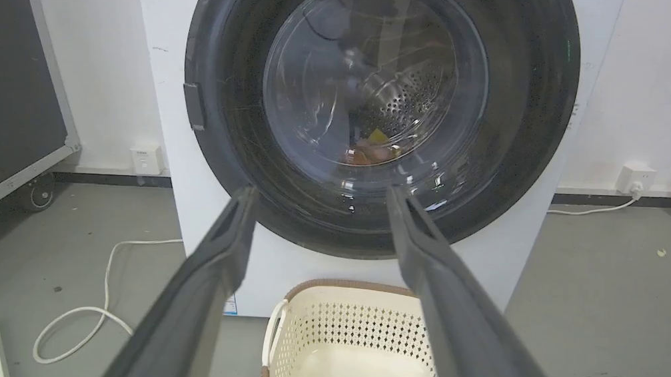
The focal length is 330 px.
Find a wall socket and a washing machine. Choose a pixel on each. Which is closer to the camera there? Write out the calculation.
Wall socket: at (638, 172), depth ≈ 106.7 cm
Washing machine: at (371, 67), depth ≈ 47.0 cm
Compare the depths: 47.0 < 106.7
Closer to the camera: washing machine
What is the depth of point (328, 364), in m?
0.61
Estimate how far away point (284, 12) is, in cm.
41.8
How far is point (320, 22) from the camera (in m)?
0.44
